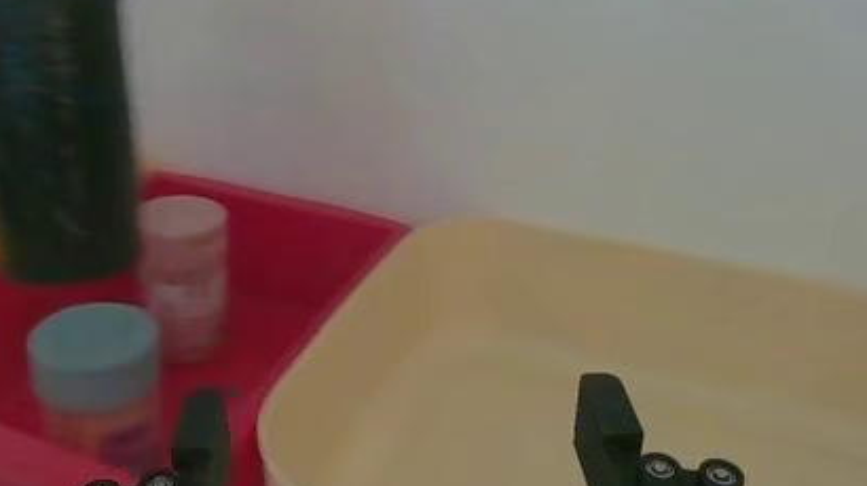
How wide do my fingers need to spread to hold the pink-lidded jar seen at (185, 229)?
4.2 cm.
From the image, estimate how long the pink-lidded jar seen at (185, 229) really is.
9.0 cm.
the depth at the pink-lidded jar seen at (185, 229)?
42.2 cm.
